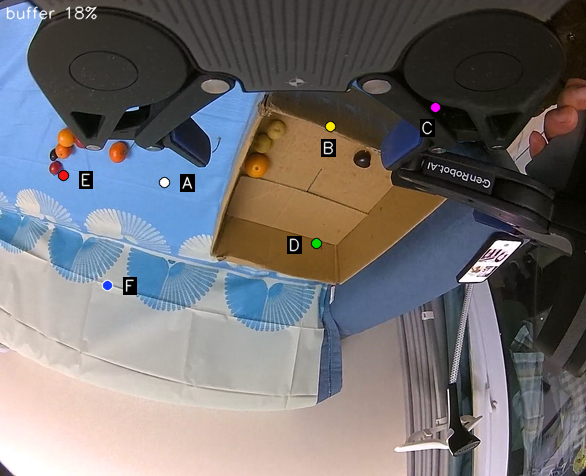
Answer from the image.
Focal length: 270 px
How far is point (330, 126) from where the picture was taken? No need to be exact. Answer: Looks like 277 mm.
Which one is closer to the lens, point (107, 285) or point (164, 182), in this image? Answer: Point (164, 182).
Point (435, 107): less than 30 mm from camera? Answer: no
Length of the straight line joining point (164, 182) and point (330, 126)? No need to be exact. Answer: 390 mm or so.
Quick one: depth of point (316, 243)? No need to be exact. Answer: The camera is 622 mm from point (316, 243).
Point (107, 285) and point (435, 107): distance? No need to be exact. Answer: My estimate is 831 mm.
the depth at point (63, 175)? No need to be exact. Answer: 468 mm or so.
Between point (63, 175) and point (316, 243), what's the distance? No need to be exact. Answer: The distance is about 638 mm.
